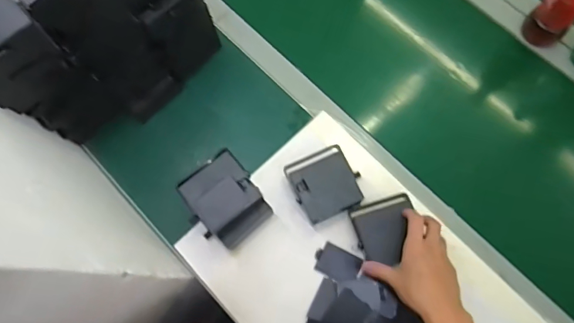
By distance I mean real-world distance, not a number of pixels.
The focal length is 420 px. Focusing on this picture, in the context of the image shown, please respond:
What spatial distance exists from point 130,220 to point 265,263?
0.202 metres

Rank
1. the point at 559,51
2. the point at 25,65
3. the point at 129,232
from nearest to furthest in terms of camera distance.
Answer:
the point at 25,65
the point at 129,232
the point at 559,51

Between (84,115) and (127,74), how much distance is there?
9.1 centimetres

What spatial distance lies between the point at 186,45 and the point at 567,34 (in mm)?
607

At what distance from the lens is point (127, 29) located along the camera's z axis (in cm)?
55.7

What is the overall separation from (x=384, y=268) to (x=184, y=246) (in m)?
0.290

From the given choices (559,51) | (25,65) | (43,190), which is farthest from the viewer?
(559,51)

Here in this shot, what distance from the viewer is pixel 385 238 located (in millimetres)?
583

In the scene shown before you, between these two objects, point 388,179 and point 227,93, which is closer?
point 388,179

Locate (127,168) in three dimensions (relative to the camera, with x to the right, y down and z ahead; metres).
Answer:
(-0.259, 0.011, 0.688)

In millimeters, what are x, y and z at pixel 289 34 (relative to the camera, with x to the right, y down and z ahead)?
(8, -370, 1242)

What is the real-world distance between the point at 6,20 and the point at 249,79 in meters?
0.360

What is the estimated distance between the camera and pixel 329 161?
63.0cm

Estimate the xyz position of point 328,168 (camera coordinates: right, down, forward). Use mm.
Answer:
(62, 11, 630)

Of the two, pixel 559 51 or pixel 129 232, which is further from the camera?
pixel 559 51

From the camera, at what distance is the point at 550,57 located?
2.379ft

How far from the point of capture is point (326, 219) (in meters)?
0.630

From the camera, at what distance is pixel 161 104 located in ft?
2.275

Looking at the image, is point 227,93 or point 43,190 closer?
point 43,190

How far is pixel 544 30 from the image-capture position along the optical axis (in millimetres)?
682

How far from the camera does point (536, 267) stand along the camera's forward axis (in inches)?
59.56

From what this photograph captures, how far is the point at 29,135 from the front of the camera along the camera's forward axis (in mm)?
500

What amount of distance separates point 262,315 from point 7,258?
0.426m
